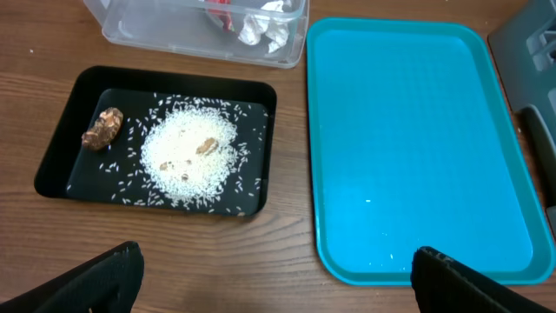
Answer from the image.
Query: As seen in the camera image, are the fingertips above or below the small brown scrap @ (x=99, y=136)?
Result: below
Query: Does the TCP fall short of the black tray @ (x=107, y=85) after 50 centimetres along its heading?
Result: no
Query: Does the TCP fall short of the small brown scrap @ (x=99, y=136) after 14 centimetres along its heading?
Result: yes
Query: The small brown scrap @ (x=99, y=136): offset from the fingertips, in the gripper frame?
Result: 22.8 centimetres left, 6.0 centimetres down, 26.1 centimetres forward
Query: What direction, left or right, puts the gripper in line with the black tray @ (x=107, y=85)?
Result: left
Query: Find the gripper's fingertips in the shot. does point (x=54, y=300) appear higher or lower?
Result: lower
